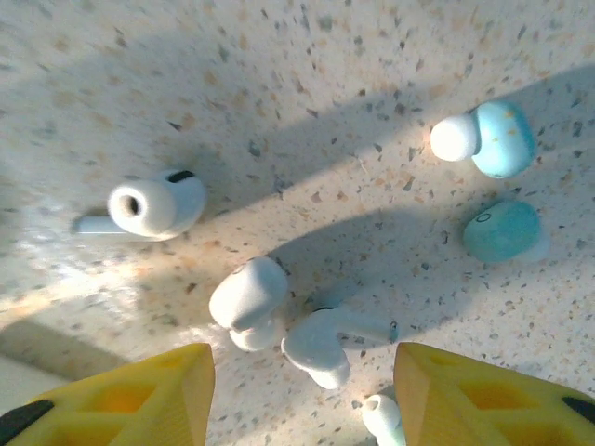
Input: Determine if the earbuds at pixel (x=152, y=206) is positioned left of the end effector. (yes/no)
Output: yes
